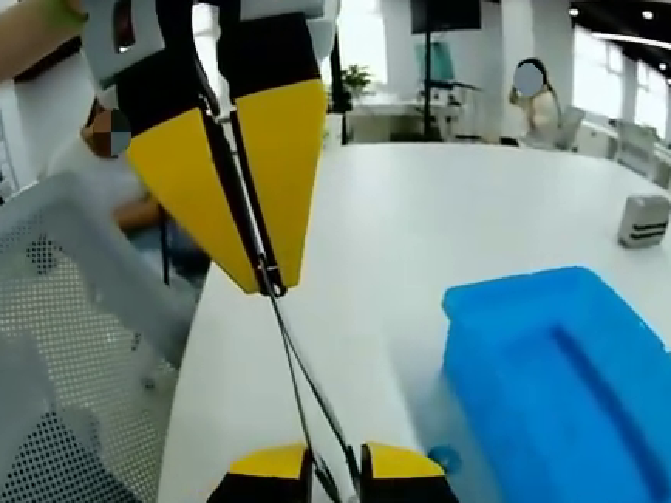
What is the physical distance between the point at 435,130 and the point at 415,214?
213.8 cm

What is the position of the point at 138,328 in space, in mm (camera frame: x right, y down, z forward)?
(-141, 52, 199)

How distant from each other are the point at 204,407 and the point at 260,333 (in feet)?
0.225

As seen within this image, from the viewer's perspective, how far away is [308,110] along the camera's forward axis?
0.215 feet

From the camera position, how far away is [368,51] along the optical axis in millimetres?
3645

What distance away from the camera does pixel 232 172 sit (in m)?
0.076

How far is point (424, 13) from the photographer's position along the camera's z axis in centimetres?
146.2

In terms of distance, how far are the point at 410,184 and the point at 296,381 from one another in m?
0.370

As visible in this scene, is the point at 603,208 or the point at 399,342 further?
the point at 603,208

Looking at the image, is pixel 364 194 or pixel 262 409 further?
pixel 364 194

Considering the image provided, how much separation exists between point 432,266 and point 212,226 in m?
0.240

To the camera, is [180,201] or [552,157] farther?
[552,157]

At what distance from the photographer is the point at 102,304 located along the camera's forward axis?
177 mm

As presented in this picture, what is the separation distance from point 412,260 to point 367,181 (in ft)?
0.764

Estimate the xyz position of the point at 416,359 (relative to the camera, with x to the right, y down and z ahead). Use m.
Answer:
(0.051, 0.067, 0.192)

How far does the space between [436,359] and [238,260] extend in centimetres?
16.0

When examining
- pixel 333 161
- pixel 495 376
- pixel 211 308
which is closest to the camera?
pixel 495 376

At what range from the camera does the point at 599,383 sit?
0.146 metres

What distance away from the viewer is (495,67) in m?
3.560

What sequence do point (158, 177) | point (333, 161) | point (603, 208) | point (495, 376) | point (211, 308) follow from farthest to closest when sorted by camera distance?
1. point (333, 161)
2. point (603, 208)
3. point (211, 308)
4. point (495, 376)
5. point (158, 177)

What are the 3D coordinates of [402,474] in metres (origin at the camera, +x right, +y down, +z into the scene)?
(0.019, 0.061, 0.074)

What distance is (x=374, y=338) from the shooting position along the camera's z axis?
21.1cm

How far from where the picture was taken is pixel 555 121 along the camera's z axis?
201.7 cm
